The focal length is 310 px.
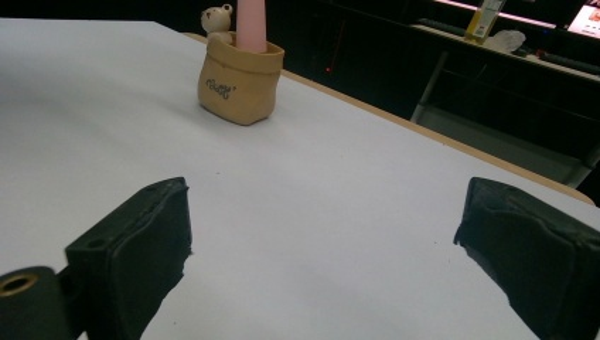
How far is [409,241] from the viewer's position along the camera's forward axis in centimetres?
22.8

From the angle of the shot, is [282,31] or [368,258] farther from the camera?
[282,31]

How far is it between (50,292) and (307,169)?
23.7cm

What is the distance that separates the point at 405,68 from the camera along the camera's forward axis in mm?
1593

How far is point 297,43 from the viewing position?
5.916 feet

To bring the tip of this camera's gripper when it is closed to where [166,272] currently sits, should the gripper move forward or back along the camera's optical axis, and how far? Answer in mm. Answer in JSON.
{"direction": "back", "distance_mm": 36}

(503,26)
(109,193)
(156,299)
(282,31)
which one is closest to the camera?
(156,299)

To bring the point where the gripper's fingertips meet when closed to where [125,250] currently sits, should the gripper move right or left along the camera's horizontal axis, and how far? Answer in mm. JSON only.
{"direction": "left", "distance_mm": 43}

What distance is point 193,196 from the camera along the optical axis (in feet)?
0.715

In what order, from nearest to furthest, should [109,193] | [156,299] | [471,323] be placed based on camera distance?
[156,299], [471,323], [109,193]

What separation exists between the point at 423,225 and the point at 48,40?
508 millimetres

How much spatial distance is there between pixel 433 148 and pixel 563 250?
0.359m

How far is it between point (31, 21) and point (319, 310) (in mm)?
573

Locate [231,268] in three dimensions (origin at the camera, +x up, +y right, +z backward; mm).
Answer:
(-56, -39, -175)

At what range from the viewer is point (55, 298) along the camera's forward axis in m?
0.051

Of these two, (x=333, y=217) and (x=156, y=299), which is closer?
(x=156, y=299)

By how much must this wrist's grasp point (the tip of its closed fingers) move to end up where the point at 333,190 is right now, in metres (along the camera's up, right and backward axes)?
(-0.011, 0.020, -0.150)

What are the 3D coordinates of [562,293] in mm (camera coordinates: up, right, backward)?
(-24, 52, -60)

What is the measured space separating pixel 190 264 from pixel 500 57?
1.115 metres

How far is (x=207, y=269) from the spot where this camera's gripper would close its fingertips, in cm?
9.7

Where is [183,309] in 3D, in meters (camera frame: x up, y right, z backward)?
(-0.068, -0.056, -0.149)

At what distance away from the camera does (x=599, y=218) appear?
327 millimetres

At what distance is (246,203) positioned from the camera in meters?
0.224

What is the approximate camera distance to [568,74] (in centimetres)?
87.3

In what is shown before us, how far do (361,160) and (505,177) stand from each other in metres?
0.190

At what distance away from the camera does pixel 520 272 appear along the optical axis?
2.72 inches

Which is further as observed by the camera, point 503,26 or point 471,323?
point 503,26
